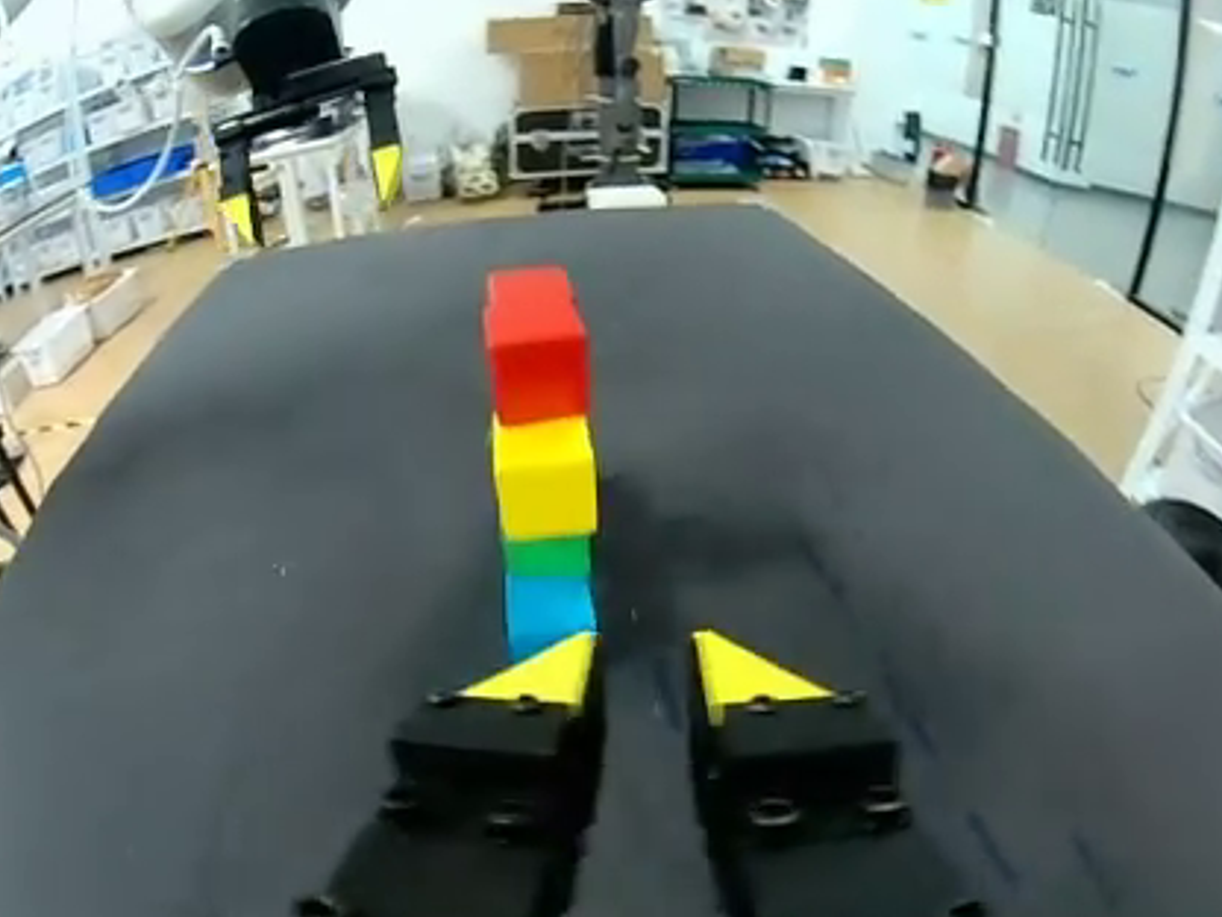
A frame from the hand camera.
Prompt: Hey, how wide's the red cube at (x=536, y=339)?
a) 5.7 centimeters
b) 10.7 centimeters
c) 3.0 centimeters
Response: c)

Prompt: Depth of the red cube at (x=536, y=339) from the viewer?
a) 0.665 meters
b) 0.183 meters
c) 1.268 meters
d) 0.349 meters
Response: b)

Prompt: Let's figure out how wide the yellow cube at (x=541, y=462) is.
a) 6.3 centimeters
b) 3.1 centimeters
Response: b)

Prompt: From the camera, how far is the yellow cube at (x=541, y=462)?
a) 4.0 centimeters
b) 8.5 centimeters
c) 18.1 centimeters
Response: c)

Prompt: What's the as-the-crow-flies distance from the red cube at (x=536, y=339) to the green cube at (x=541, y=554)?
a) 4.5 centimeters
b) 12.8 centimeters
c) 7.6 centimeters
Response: c)

